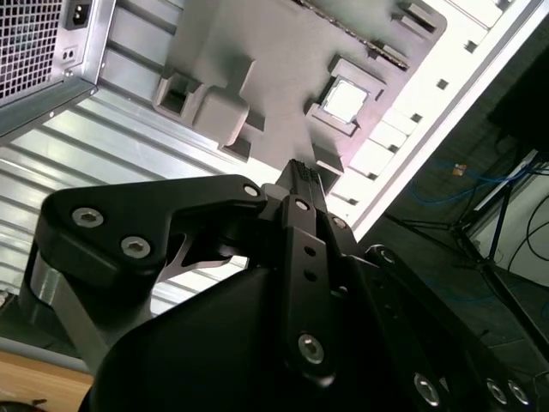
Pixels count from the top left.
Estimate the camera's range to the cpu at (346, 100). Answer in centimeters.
Approximately 33.2 cm.

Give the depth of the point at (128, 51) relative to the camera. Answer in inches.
Approximately 12.9 in.

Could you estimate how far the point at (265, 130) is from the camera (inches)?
Approximately 14.3 in.

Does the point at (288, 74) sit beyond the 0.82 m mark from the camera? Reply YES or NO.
NO.

